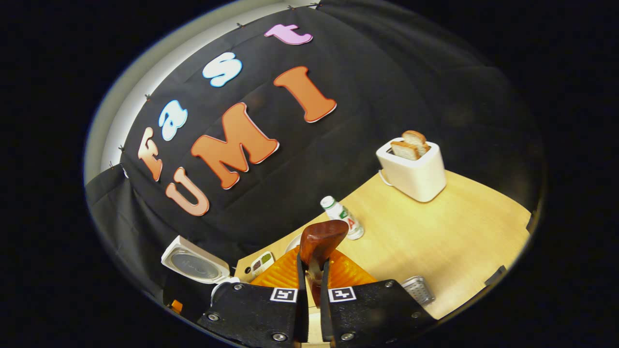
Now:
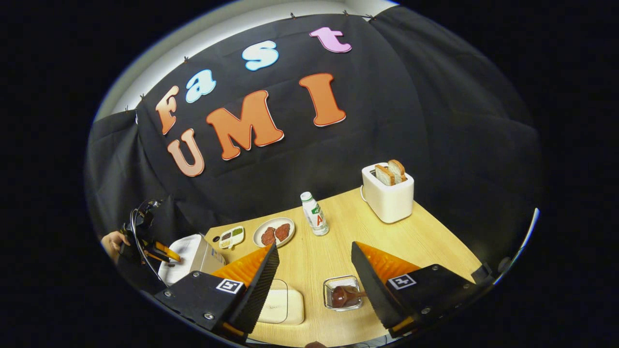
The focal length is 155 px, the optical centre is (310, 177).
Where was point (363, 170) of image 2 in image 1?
[378, 152]
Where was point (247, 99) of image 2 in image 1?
[226, 117]
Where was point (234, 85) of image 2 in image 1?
[206, 107]
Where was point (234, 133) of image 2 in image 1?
[225, 157]
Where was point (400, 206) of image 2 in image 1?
[434, 178]
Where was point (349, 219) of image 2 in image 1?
[381, 211]
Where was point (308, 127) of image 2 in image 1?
[301, 127]
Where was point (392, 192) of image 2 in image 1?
[422, 165]
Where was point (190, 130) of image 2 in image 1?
[180, 169]
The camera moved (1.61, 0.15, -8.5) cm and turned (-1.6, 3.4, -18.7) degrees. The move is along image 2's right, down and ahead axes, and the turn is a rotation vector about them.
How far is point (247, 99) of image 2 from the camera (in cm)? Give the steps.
Match in image 1: (226, 117)
Lens distortion: too large to triangulate
Depth ~ 64.4 cm
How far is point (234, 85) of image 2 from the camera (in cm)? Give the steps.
Match in image 1: (206, 107)
Lens distortion: too large to triangulate
Depth ~ 60.7 cm
